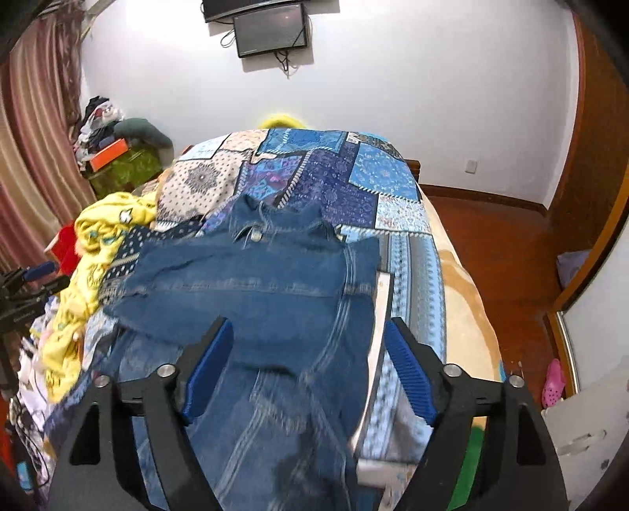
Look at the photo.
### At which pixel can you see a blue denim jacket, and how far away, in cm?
(274, 283), 33.7 cm

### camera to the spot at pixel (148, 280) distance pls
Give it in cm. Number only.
38.3

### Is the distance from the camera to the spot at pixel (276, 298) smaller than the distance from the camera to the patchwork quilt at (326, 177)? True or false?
True.

